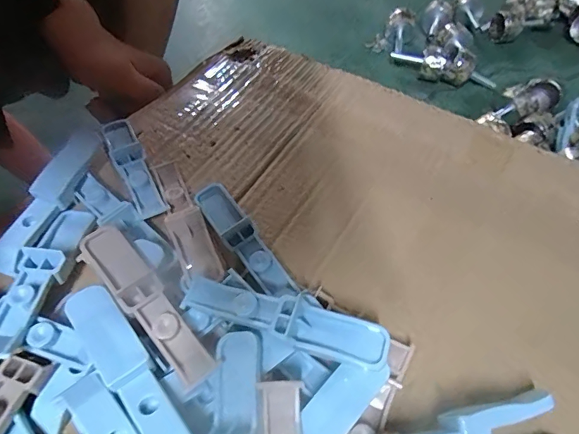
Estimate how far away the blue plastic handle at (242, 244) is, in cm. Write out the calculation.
Edge pixels: (204, 188), (283, 294)
Actual size ~ 7.9 cm
Apparent size = sqrt((283 - 204)**2 + (294 - 188)**2) = 132 px
Focal length ~ 410 px
Distance from the camera = focal length * actual size / apparent size = 410 * 7.9 / 132 = 24.5 cm
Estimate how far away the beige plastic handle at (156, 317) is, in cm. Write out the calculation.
Edge pixels: (92, 232), (205, 376)
Actual size ~ 9.0 cm
Apparent size = sqrt((205 - 92)**2 + (376 - 232)**2) = 183 px
Distance from the camera = focal length * actual size / apparent size = 410 * 9.0 / 183 = 20.2 cm
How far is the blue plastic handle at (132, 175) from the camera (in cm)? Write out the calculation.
Edge pixels: (112, 122), (155, 216)
Actual size ~ 6.9 cm
Apparent size = sqrt((155 - 112)**2 + (216 - 122)**2) = 103 px
Distance from the camera = focal length * actual size / apparent size = 410 * 6.9 / 103 = 27.5 cm
